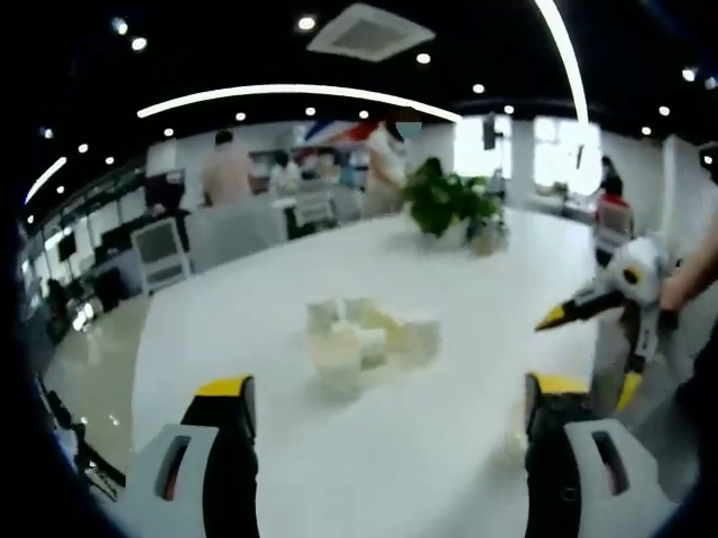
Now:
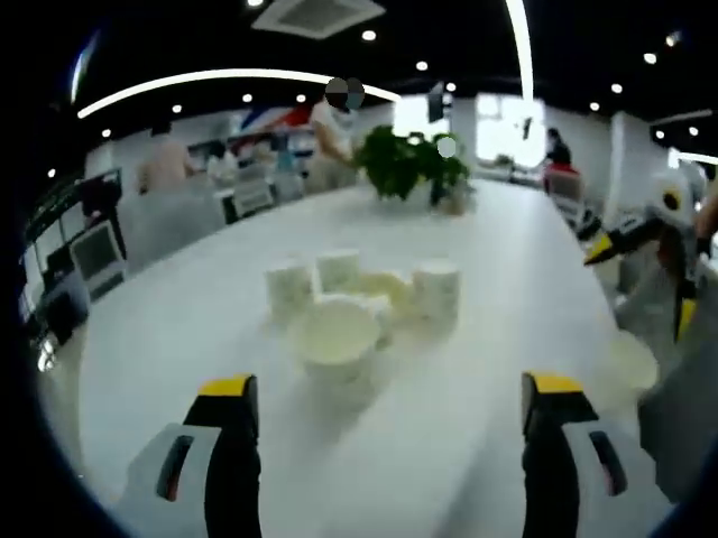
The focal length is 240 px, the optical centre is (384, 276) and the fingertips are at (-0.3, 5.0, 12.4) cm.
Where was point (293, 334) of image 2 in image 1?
[311, 347]
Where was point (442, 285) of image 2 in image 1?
[418, 332]
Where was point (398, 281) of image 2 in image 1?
[394, 322]
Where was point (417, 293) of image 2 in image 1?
[405, 332]
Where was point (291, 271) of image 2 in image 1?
[322, 303]
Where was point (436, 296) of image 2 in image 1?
[416, 338]
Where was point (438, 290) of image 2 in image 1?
[416, 335]
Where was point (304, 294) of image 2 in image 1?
[331, 319]
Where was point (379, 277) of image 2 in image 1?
[382, 316]
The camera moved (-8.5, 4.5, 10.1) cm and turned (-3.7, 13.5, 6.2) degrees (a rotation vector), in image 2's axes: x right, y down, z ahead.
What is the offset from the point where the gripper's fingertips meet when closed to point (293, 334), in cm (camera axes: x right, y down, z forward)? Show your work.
Same point in image 1: (311, 347)
Lens distortion: small
Corrected for the turn = (311, 347) rotated by (3.7, -13.5, -6.2) degrees = (254, 348)
Shift in x = 254 − 293 = -39 px
Pixels from centre = 254 − 384 = -130 px
Depth = (focal length × move right − pixels from centre × move ahead) / shift = (240 × (-8.5) − (-130) × 10.1) / (-39) = (-2040 − (-1313)) / (-39) = -727 / (-39) = 18.6 cm
Right of the camera ≈ -7.7 cm
Down from the camera ≈ 4.9 cm
Offset = (right, down, depth) − fingertips = (-7.7, 4.9, 18.6) − (-0.3, 5.0, 12.4) = (-7.4, -0.1, 6.2) cm
Between the fingers? no
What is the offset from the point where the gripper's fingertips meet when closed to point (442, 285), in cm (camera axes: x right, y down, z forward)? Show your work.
Same point in image 1: (418, 332)
Lens distortion: small
Corrected for the turn = (418, 332) rotated by (3.7, -13.5, -6.2) degrees = (366, 315)
Shift in x = 366 − 442 = -76 px
Pixels from centre = 366 − 384 = -18 px
Depth = (focal length × move right − pixels from centre × move ahead) / shift = (240 × (-8.5) − (-18) × 10.1) / (-76) = (-2040 − (-181.8)) / (-76) = -1858.2 / (-76) = 24.4 cm
Right of the camera = (x − centre x) × depth / focal length = (442 − 384) × 24.4 / 240 = 5.9 cm
Down from the camera = (y − centre y) × depth / focal length = (285 − 276) × 24.4 / 240 = 0.9 cm
Offset = (right, down, depth) − fingertips = (5.9, 0.9, 24.4) − (-0.3, 5.0, 12.4) = (6.2, -4.1, 12.0) cm
Between the fingers? no
